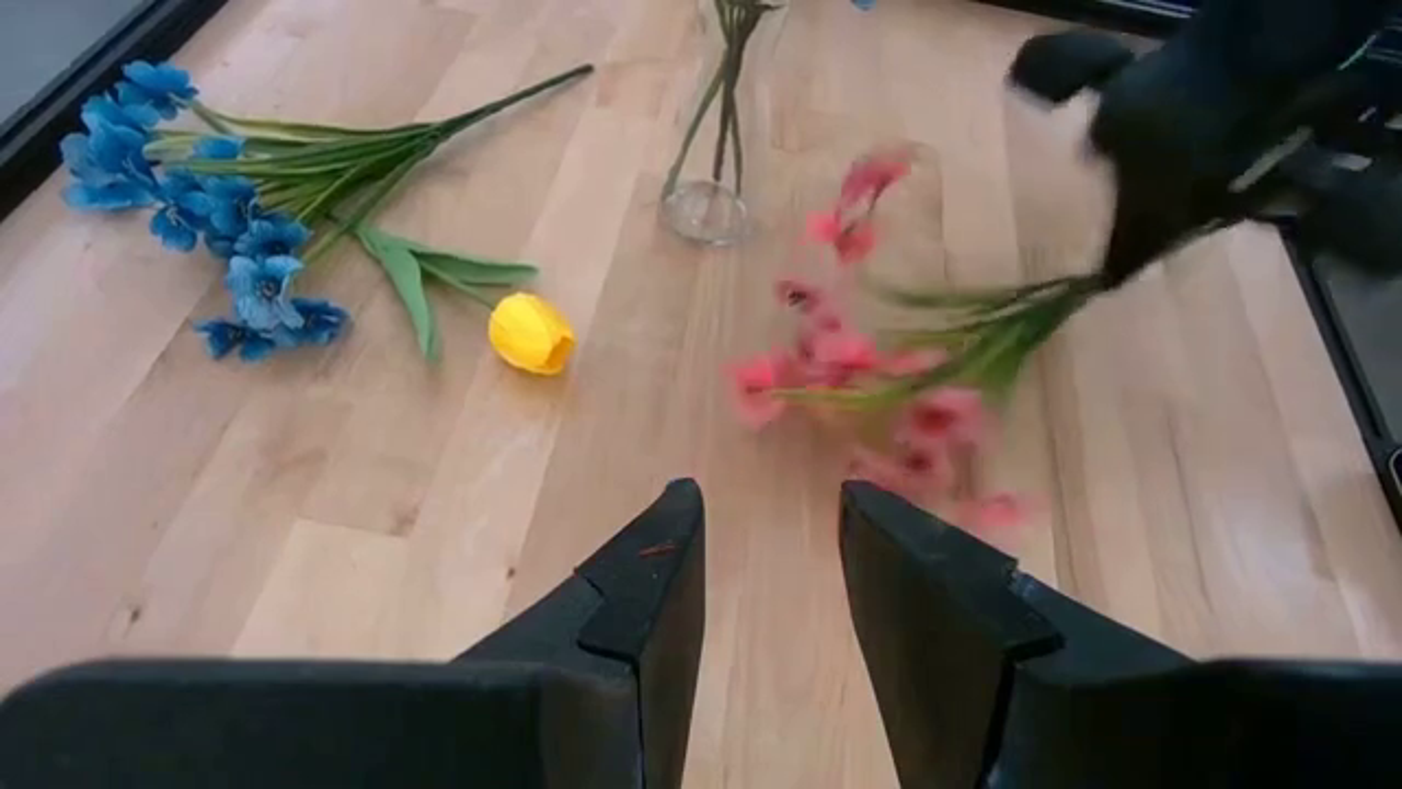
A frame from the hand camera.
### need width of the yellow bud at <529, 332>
approximately 4.2 centimetres

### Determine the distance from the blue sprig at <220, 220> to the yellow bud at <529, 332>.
approximately 15.7 centimetres

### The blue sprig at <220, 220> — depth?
approximately 32.9 centimetres

